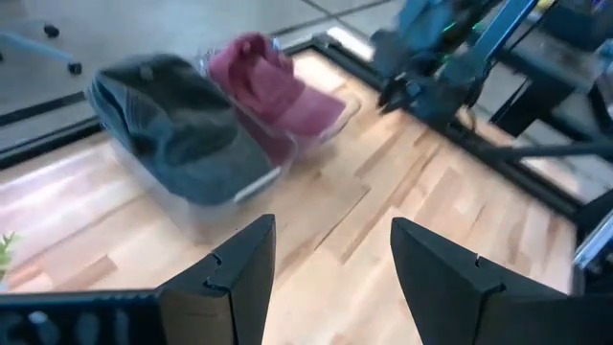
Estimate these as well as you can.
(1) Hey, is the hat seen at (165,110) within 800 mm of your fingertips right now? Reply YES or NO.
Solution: YES
